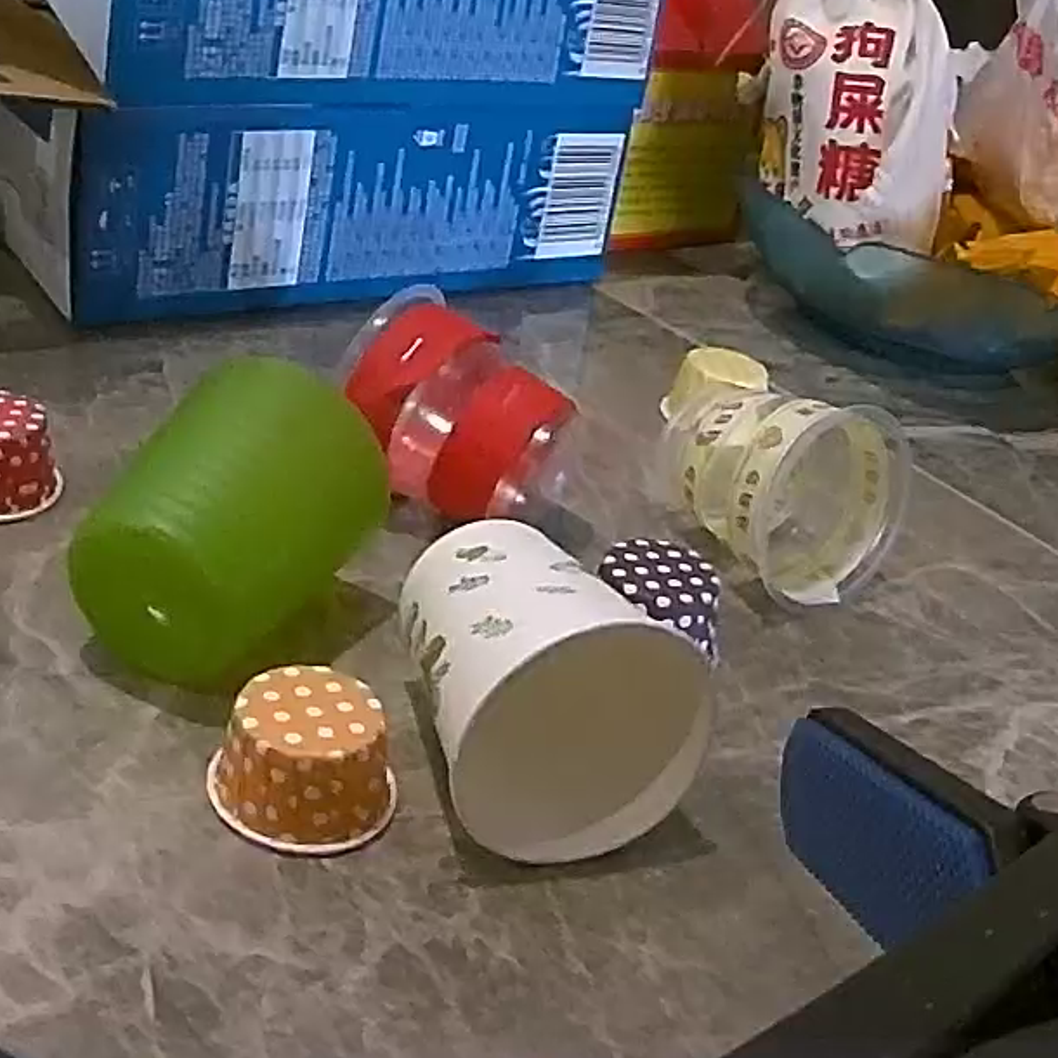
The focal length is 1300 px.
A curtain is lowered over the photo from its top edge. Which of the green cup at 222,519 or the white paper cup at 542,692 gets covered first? The green cup
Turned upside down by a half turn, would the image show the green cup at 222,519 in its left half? No
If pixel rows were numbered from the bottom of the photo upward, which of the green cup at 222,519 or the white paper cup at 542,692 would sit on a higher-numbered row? The green cup
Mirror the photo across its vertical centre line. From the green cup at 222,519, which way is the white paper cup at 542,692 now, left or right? Left
